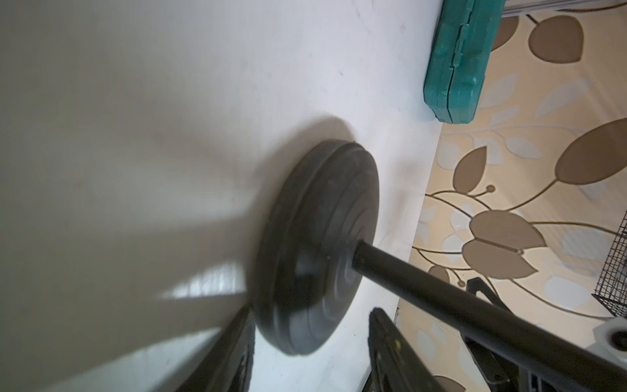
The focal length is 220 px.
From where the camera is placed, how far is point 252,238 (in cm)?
8.8

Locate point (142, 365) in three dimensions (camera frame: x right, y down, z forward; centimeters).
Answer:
(-5.0, 4.6, 6.4)

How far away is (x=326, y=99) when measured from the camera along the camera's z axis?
10.4cm

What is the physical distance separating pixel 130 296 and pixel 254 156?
0.051 m

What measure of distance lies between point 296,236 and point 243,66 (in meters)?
0.058

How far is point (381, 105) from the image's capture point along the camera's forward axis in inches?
6.46

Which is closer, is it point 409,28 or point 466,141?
point 409,28

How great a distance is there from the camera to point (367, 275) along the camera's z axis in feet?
0.413

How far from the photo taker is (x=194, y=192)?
0.064m

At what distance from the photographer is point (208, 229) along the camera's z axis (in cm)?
7.1

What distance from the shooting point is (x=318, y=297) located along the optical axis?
0.106m

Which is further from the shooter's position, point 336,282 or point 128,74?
point 336,282

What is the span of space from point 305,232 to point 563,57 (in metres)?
0.650

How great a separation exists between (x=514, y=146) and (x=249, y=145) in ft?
2.020

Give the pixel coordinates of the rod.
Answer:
(441, 295)

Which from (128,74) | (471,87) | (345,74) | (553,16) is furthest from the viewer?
(553,16)

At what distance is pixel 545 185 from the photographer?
0.453 metres

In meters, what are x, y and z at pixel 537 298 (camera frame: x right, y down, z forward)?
(0.489, 0.208, 0.475)
